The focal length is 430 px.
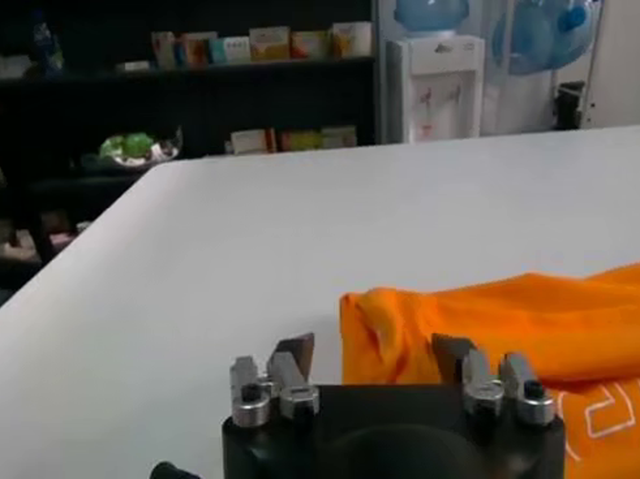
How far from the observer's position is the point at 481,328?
0.875ft

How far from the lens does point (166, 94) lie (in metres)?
1.854

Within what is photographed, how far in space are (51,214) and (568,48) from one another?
224.7 cm

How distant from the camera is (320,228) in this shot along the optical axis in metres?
0.430

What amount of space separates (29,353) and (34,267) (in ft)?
6.227

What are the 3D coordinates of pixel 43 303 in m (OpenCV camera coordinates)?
(-0.220, 0.052, 0.359)

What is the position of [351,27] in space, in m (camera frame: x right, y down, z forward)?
(0.115, -0.767, 1.550)

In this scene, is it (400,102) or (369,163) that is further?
(400,102)

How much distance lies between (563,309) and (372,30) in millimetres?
1489

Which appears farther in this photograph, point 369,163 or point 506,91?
point 506,91

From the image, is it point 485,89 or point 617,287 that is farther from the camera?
point 485,89

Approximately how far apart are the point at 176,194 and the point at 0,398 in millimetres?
324

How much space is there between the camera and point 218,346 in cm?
28.9

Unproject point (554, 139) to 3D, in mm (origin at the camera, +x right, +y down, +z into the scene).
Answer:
(352, -150, 613)

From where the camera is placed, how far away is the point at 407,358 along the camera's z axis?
0.797 feet

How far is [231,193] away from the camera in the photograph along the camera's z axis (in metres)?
0.543

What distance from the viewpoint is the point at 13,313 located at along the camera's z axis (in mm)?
352

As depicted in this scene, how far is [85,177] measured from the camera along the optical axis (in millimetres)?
1765

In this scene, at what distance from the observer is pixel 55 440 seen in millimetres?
237

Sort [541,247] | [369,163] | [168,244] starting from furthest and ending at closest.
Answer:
[369,163], [168,244], [541,247]

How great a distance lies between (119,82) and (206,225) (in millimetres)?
1667

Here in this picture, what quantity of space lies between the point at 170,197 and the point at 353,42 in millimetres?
1248

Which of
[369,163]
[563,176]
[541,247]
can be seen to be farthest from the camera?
[369,163]
